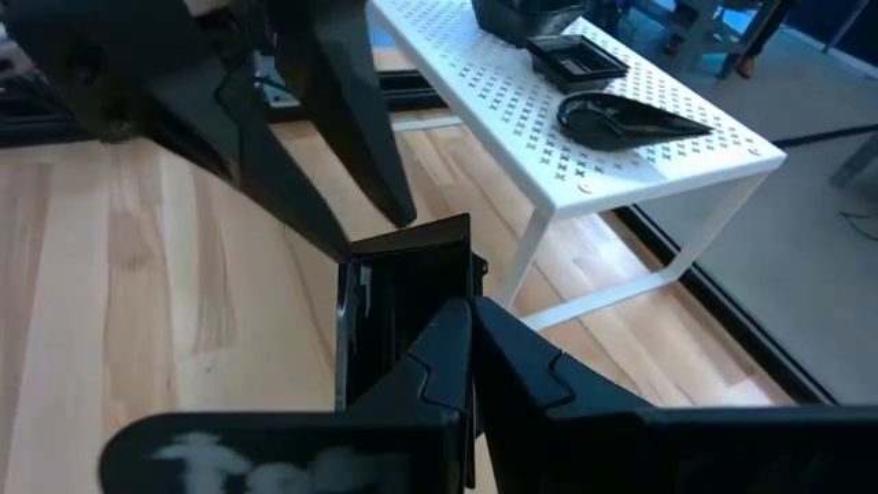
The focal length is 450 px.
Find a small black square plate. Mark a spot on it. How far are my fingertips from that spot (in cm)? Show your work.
Where the fingertips would meet: at (480, 319), depth ≈ 10.9 cm
Small black square plate: at (571, 74), depth ≈ 33.1 cm
Ahead = object depth − fingertip depth = 33.1 − 10.9 = 22.2 cm
Right of the fingertips ≈ 9.0 cm
Down from the fingertips ≈ -14.4 cm
Straight-line distance = √(ahead² + right² + down²) = √(22.2² + 9.0² + (-14.4)²) = 27.9 cm
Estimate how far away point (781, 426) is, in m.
0.034
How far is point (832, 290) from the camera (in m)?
1.799
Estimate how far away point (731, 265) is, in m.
1.809
